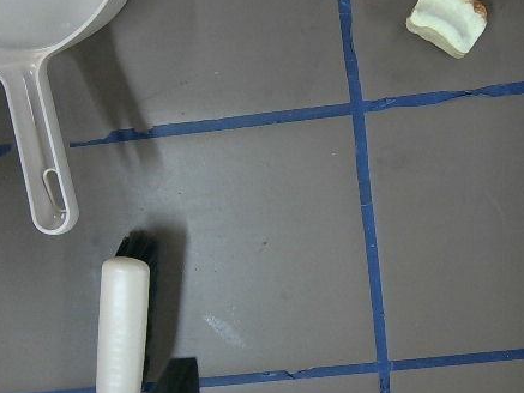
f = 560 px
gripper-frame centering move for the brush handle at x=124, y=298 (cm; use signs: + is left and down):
17.1, 7.9
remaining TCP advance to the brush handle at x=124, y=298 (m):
0.277
